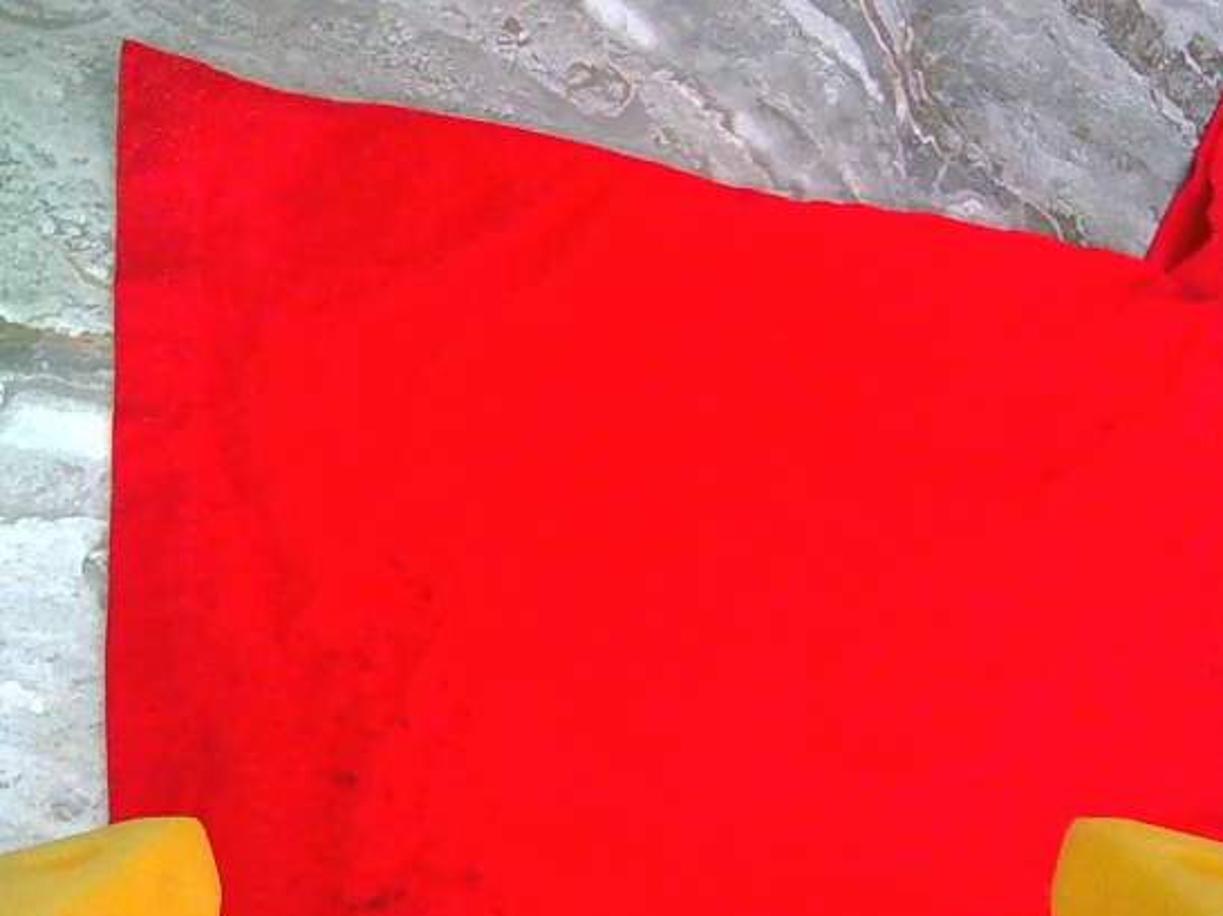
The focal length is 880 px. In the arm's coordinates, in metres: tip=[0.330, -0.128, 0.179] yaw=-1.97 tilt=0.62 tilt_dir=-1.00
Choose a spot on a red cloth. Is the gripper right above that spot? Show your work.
Red cloth: pixel (650, 569)
Where the gripper would land: (415, 695)
Offset right in the picture ~ 0.070 m
Offset up in the picture ~ 0.035 m
Picture right, in the arm's axes = (cos(yaw), sin(yaw)) = (cos(-1.97), sin(-1.97)) = (-0.389, -0.921)
Picture up, in the arm's axes = (-sin(yaw), cos(yaw)) = (0.921, -0.389)
Move = offset right * picture right + offset up * picture up = 0.070 * (-0.389, -0.921) + 0.035 * (0.921, -0.389) = (0.005, -0.078) m
New position = tip + move = (0.330, -0.128) + (0.005, -0.078) = (0.335, -0.206) m
Length of the move = sqrt(0.005**2 + (-0.078)**2) = 0.078 m
Lined up (within 0.02 m)? 0.078 >= 0.02, so no
